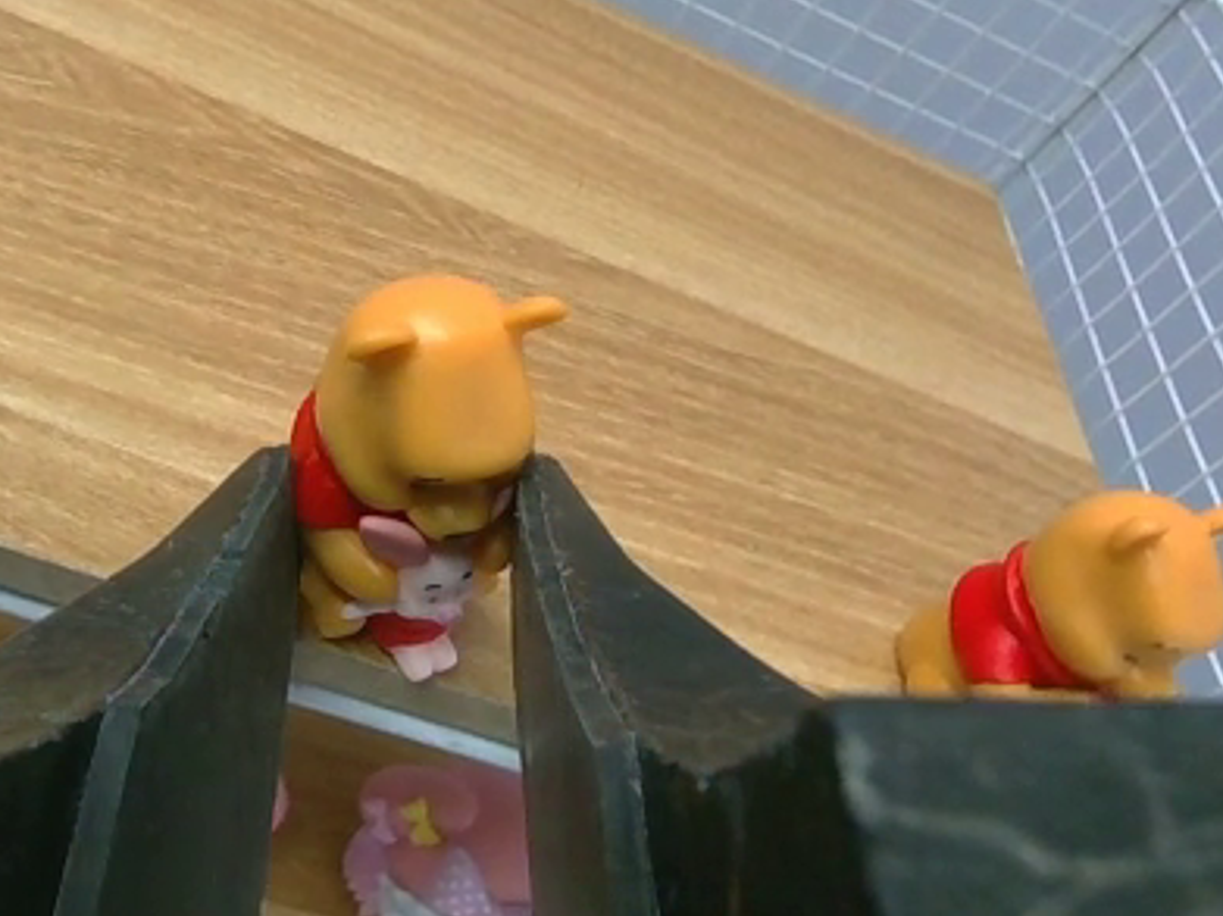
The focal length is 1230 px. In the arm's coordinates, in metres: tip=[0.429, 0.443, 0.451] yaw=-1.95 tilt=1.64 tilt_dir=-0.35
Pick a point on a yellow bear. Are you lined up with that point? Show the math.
Yellow bear: pixel (430, 382)
Spot straight below the gripper: (402, 480)
Gap right in the image ≈ -0.007 m (measured in the arm's xy plane; from this camera angle, the point appears right of the landing spot)
Gap up in the image ≈ -0.007 m (measured in the arm's xy plane; from this camera angle, the point appears above the landing spot)
Image right, in the arm's axes = (cos(yaw), sin(yaw)) = (cos(-1.95), sin(-1.95)) = (-0.370, -0.929)
Image up, in the arm's axes = (-sin(yaw), cos(yaw)) = (0.929, -0.370)
Move = gap right * image right + gap up * image up = -0.007 * (-0.370, -0.929) + (-0.007) * (0.929, -0.370) = (-0.004, 0.009) m
Target = tip + move = (0.429, 0.443) + (-0.004, 0.009) = (0.425, 0.452) m
Length of the move = sqrt((-0.004)^2 + 0.009^2) = 0.010 m
Lined up (within 0.02 m)? 0.010 < 0.02, so yes
